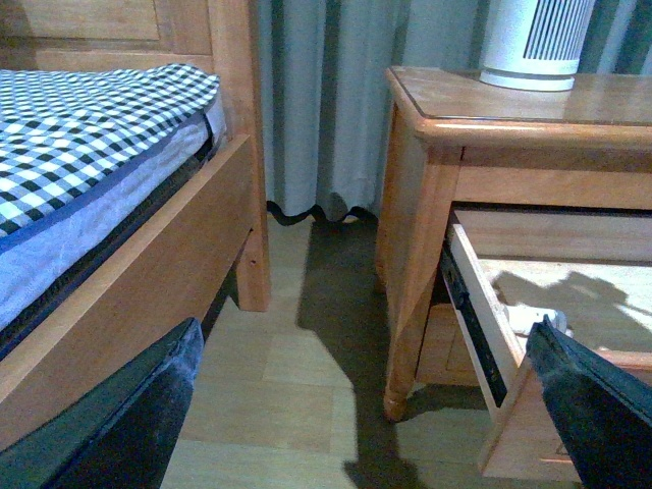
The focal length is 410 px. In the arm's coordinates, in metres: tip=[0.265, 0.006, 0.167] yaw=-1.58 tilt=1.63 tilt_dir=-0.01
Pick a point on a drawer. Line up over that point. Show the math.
Drawer: at (578, 264)
Spot straight below the gripper: below the picture
Gap right in the picture ~ 0.278 m
Gap up in the picture ~ 0.314 m
Picture right, in the arm's axes = (cos(yaw), sin(yaw)) = (cos(-1.58), sin(-1.58)) = (-0.009, -1.000)
Picture up, in the arm's axes = (-sin(yaw), cos(yaw)) = (1.000, -0.009)
Move = gap right * picture right + gap up * picture up = 0.278 * (-0.009, -1.000) + 0.314 * (1.000, -0.009) = (0.311, -0.281) m
New position = tip + move = (0.265, 0.006) + (0.311, -0.281) = (0.576, -0.275) m
Length of the move = sqrt(0.311**2 + (-0.281)**2) = 0.419 m
Already lined up (within 0.02 m)? 0.419 >= 0.02, so no
